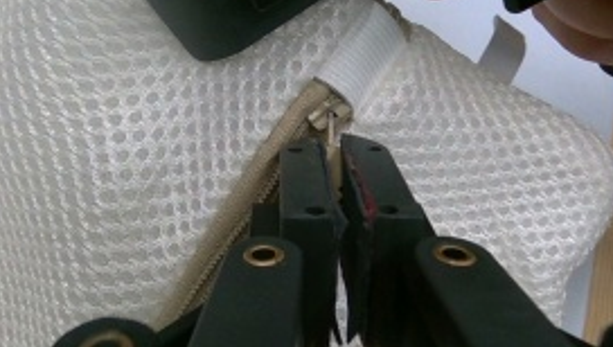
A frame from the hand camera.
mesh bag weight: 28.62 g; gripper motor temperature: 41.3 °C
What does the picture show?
A black gripper is closing around the pull of a beige zipper on a white mesh bag.
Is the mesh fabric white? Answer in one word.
Yes
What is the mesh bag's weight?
28.62 g
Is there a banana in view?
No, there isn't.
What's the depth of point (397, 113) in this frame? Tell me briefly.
Along the camera's viewing axis, point (397, 113) is 0.143 m out.
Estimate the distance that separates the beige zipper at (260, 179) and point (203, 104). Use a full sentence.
A straight line from the beige zipper at (260, 179) to point (203, 104) would be 0.026 m long.
